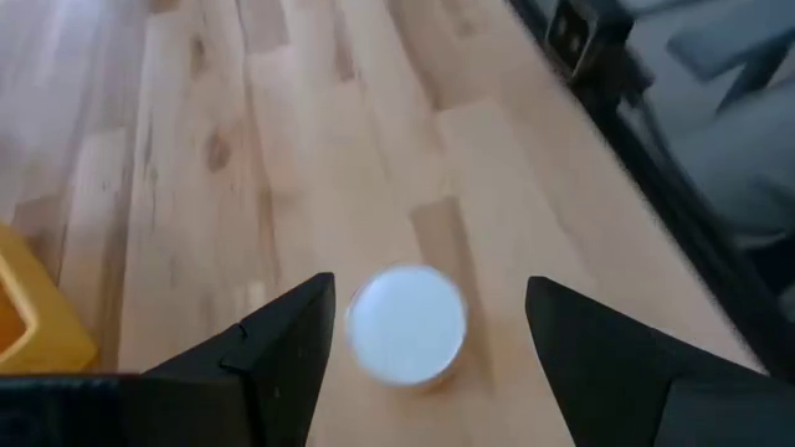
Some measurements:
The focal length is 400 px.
1. If a marble started at the yellow basket at (45,340) and rolled straight toward the left edge of the photo, would it cross the photo's centre line?
no
2. If this photo were flipped top-to-bottom, on which side of centre would the yellow basket at (45,340) be: left or right?
left
